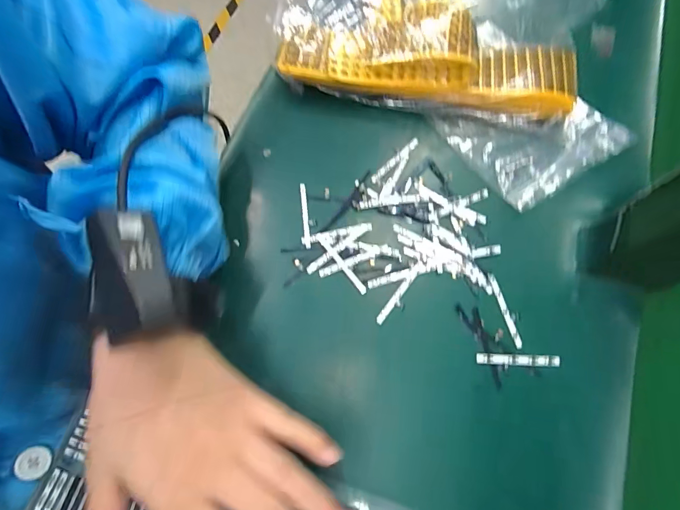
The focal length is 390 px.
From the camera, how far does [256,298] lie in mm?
304

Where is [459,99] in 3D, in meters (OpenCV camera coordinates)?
(0.107, -0.141, 0.357)

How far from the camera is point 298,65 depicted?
0.353 m

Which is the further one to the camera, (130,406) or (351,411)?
(351,411)

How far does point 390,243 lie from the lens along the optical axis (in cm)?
32.3

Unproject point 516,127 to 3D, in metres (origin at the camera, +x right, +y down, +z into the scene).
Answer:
(0.159, -0.116, 0.362)

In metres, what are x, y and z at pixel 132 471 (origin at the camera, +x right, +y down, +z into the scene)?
(-0.106, 0.110, 0.192)

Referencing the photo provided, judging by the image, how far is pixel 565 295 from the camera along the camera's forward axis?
1.022ft

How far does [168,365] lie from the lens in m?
0.208

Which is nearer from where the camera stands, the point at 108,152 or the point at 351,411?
the point at 108,152

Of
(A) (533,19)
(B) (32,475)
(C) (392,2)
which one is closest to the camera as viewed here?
(B) (32,475)

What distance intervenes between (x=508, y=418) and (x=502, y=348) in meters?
0.048

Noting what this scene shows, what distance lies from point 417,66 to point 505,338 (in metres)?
0.245

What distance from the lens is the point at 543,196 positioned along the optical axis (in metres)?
0.332

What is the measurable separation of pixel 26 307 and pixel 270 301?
0.513 feet

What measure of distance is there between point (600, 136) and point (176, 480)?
0.408m

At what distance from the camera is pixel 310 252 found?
0.318 meters

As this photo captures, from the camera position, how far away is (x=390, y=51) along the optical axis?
33.6 cm

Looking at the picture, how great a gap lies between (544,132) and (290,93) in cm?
23.5

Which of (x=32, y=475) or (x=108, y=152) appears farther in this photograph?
(x=32, y=475)

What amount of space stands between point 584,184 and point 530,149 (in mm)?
52

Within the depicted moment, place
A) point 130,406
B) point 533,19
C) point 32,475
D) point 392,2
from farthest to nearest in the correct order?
point 533,19, point 392,2, point 32,475, point 130,406

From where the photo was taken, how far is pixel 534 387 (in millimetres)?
286
